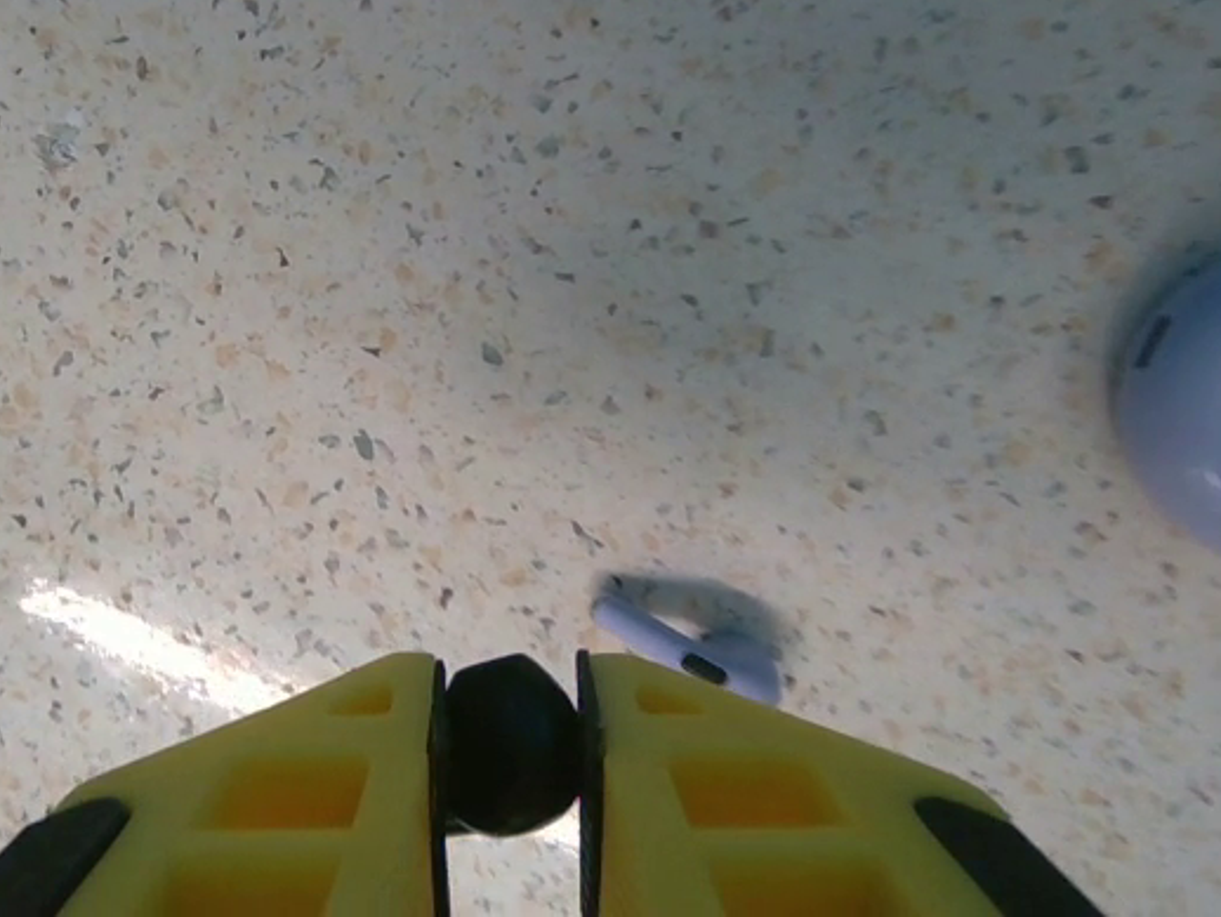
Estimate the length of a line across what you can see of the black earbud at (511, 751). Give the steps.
Physical size ≈ 1.6 cm
Opposite edges: (511, 656), (511, 835)
Size in pixels = 835 − 656 = 179 px
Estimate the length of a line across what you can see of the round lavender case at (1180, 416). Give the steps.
Physical size ≈ 4.2 cm
Opposite edges: (1180, 260), (1180, 524)
Size in pixels = 524 − 260 = 264 px
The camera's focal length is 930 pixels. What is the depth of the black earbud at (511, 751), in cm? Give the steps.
Distance from the camera = focal length × physical size ÷ size in pixels = 930 × 1.6 ÷ 179 = 8.3 cm
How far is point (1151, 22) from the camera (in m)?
0.143
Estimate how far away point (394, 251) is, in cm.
15.4
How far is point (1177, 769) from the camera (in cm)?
15.2
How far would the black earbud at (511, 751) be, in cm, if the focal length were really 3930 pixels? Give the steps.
Distance from the camera = focal length × physical size ÷ size in pixels = 3930 × 1.6 ÷ 179 = 35.1 cm
